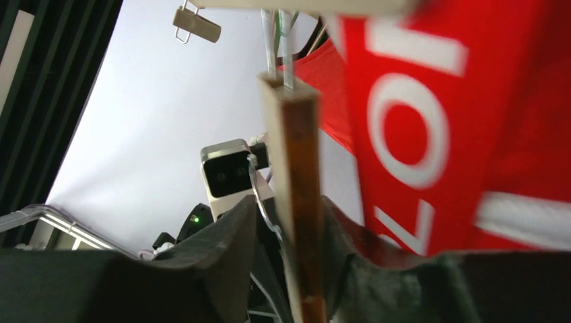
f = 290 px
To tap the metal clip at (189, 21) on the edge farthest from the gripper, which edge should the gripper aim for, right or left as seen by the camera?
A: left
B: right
A
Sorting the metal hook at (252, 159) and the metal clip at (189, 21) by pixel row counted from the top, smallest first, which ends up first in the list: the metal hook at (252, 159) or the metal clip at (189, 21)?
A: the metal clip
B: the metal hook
A
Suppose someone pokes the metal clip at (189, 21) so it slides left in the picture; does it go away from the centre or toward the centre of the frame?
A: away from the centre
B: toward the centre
A
